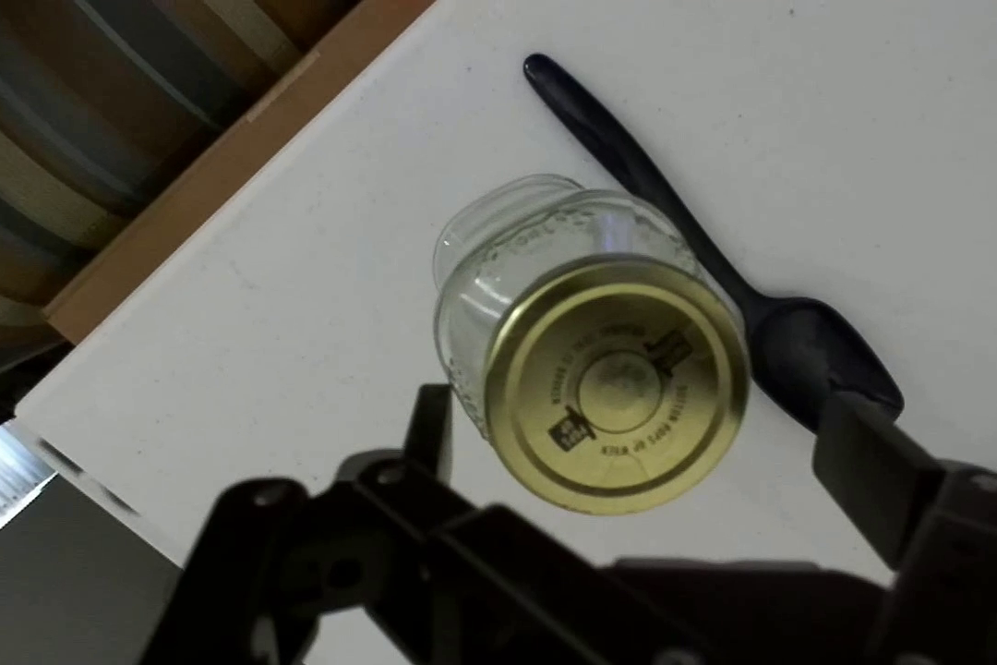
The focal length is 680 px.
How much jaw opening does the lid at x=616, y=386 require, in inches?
2.5

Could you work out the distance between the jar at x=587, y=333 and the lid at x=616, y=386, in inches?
0.6

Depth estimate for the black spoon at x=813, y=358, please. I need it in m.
0.330

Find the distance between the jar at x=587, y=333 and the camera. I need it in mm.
162

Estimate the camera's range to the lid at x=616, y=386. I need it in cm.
16.5

